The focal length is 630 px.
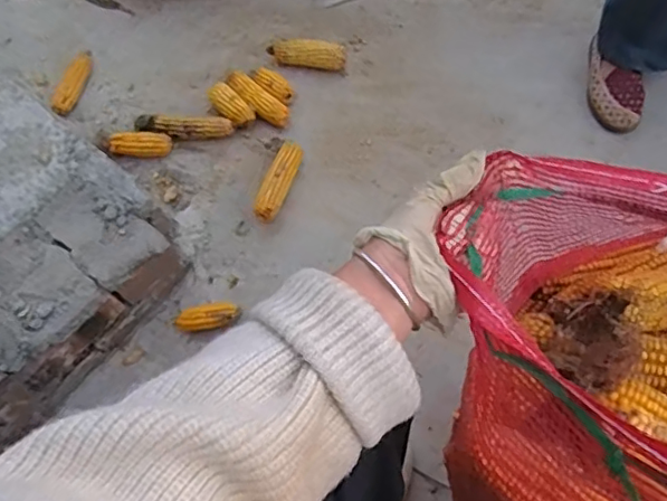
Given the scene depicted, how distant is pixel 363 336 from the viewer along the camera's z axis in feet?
1.17

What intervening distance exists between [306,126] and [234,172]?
172 millimetres

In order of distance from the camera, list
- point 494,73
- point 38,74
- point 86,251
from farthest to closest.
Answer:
point 38,74 → point 494,73 → point 86,251

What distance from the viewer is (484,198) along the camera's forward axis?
0.45m

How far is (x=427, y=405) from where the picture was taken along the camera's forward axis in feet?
3.24

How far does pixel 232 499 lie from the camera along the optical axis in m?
0.32

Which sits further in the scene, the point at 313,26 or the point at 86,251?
the point at 313,26

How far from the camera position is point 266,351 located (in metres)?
0.36

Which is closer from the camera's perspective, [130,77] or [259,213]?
[259,213]

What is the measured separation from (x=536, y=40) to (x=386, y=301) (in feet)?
3.66

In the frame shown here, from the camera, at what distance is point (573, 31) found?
4.376 feet

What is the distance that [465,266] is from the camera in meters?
0.41

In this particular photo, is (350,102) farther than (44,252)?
Yes

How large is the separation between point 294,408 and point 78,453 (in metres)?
0.10

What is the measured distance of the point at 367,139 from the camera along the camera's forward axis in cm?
121.3

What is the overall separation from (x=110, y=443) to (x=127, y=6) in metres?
1.44

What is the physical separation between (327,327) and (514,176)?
0.627ft

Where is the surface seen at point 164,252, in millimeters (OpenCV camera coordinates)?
(-268, 3, 1028)

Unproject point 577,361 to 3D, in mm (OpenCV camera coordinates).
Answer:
(179, 82, 456)

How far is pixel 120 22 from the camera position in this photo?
1.50 metres

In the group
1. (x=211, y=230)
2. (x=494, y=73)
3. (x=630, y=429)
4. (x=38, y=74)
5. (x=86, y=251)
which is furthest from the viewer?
(x=38, y=74)

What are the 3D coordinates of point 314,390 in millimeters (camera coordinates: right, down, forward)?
(-10, 75, 342)

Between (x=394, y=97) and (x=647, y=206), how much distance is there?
0.87 meters
